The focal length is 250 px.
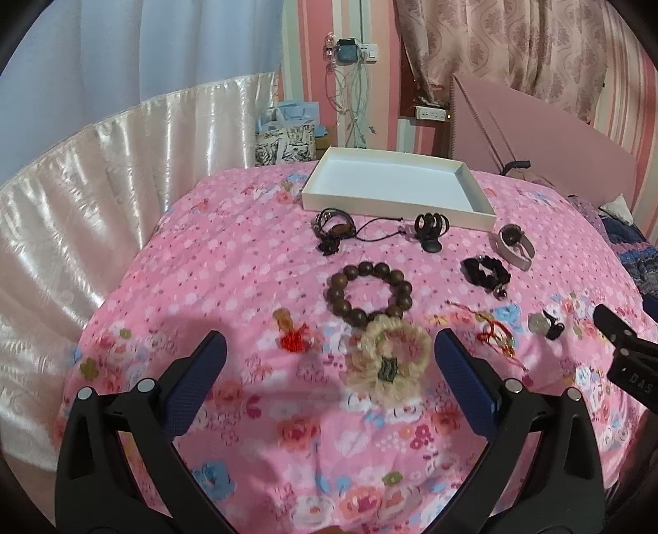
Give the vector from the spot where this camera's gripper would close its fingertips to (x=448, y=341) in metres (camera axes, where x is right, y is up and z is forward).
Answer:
(0.050, 0.002, -0.036)

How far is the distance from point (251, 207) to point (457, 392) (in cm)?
40.6

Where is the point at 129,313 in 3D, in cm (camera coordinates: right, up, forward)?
(-25.6, -6.6, 24.8)

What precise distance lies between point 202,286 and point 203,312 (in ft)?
0.129

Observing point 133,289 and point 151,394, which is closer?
point 151,394

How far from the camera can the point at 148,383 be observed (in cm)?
6.1

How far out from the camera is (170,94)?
1.141ft

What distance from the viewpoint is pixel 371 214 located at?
0.399 metres

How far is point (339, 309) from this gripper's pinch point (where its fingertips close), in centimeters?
13.1

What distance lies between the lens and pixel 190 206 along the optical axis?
1.455ft

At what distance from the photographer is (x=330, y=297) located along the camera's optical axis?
27.5cm

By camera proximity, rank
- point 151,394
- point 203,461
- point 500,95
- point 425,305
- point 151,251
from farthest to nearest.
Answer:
point 500,95 > point 151,251 > point 425,305 > point 203,461 > point 151,394

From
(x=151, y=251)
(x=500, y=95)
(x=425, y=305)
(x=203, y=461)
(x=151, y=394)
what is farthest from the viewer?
(x=500, y=95)

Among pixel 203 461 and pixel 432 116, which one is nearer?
pixel 203 461

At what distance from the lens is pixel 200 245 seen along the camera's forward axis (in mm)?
343

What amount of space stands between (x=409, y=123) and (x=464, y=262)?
1.003 metres

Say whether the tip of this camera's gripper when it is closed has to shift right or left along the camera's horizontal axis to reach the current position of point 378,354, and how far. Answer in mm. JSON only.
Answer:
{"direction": "right", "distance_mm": 44}

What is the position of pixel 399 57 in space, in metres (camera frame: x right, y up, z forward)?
(0.313, 0.902, 0.819)

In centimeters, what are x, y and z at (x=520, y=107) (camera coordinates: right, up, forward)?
(94.4, 75.7, 80.3)

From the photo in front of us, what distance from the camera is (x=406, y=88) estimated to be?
924 millimetres

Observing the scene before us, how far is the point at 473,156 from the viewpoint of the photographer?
3.175 feet

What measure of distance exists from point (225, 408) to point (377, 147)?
1219mm

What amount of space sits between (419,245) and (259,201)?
27.4cm

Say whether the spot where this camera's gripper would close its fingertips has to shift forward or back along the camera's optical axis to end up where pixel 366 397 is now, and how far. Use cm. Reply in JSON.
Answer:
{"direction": "forward", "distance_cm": 6.6}

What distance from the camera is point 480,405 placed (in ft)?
0.204

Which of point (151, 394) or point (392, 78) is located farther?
point (392, 78)

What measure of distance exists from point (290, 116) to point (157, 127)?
738 mm
